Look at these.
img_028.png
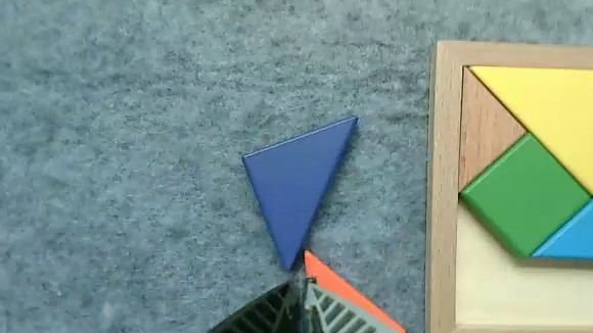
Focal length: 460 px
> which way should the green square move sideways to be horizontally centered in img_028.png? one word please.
Left.
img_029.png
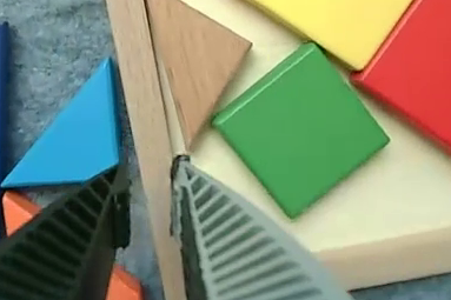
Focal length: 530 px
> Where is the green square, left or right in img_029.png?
Right.
